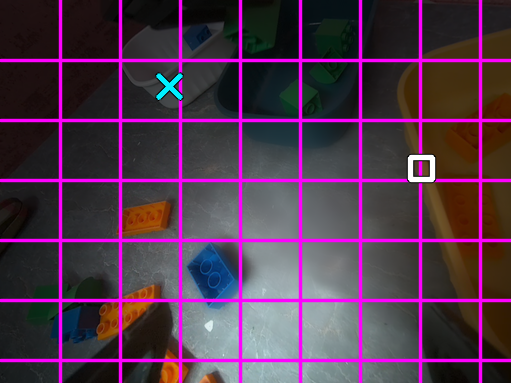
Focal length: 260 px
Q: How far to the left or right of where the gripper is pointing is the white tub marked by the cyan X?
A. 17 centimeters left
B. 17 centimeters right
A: A. 17 centimeters left
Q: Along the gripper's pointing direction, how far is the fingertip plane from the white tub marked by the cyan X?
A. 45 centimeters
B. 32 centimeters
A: B. 32 centimeters
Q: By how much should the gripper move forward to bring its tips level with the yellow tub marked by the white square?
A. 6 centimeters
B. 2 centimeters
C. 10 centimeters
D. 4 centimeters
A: C. 10 centimeters
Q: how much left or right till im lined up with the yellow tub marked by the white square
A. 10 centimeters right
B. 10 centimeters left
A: A. 10 centimeters right
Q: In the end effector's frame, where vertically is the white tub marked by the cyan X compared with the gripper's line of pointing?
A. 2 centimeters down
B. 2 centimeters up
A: B. 2 centimeters up
